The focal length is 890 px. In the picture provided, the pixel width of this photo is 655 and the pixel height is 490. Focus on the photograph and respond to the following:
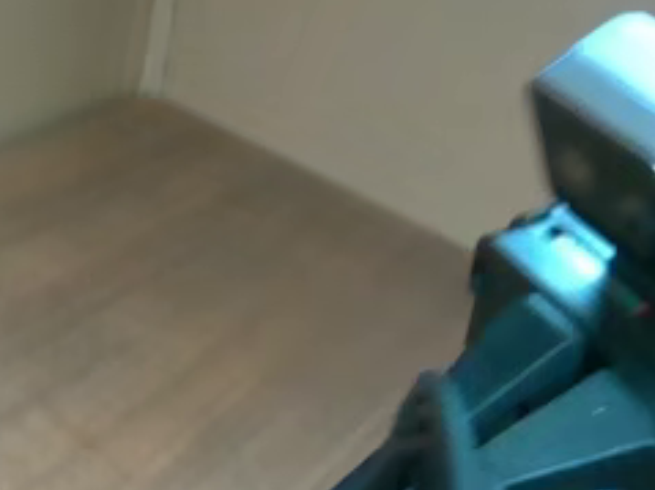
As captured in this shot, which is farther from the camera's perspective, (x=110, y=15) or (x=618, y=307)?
(x=110, y=15)

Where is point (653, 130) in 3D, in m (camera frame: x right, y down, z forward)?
(0.056, -0.020, 0.158)

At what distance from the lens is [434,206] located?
98.2 centimetres

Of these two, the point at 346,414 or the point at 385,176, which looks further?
the point at 385,176

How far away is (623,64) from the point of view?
0.167 m

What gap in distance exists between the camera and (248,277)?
2.719 ft

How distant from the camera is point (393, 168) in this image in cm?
98.9

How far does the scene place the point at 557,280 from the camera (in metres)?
0.214

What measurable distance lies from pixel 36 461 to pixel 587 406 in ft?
1.597

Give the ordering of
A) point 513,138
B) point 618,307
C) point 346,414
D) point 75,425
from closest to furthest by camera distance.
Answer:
point 618,307 < point 75,425 < point 346,414 < point 513,138

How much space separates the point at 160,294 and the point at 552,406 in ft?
2.013

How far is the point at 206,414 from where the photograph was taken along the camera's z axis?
0.666m

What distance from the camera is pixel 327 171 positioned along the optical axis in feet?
3.387

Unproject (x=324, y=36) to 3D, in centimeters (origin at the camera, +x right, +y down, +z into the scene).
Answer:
(-0.5, -22.7, 97.0)

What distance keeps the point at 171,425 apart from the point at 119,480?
0.065 m

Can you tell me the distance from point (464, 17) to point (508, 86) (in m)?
0.081

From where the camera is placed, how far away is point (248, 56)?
102.7 cm

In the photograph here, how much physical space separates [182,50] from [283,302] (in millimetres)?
411

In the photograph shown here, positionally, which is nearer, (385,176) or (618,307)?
(618,307)

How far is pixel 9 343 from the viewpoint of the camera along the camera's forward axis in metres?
0.676

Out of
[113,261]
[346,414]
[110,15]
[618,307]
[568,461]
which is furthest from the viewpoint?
[110,15]

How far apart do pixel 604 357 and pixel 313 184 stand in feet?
2.691

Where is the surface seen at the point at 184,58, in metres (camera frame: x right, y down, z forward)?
(-0.174, -0.226, 1.070)
